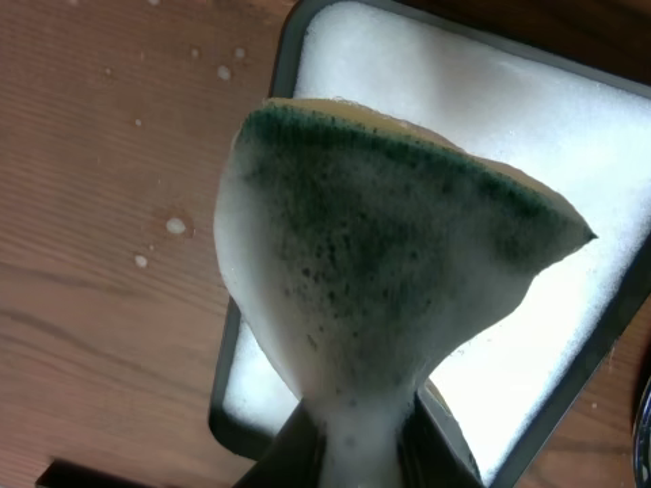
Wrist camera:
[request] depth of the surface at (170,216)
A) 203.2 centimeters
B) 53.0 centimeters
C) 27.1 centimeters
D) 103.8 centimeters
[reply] C
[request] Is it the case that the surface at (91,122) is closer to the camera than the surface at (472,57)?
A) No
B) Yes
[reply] A
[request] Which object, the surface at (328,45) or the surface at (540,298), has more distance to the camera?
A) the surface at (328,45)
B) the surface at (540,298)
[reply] B
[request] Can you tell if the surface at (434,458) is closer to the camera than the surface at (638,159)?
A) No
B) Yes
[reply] B
